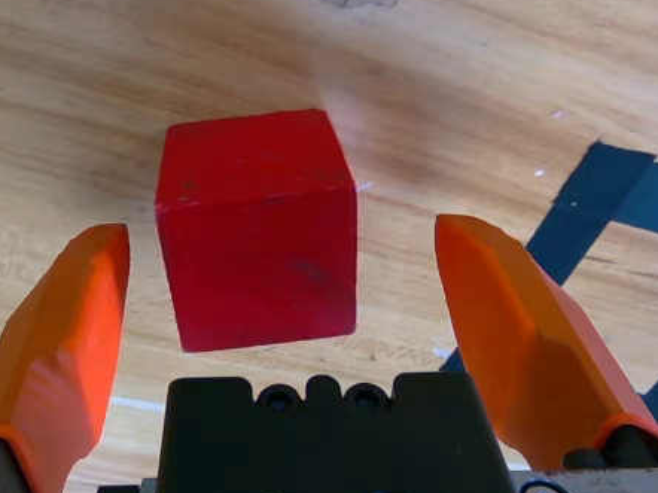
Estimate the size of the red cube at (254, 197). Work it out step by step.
Real span ≈ 5.4 cm
Opposite edges: (245, 117), (272, 344)
Apparent span = √((272 - 245)² + (344 - 117)²) = 229 px
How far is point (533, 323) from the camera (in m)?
0.101
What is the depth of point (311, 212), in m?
0.113
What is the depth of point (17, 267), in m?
0.168
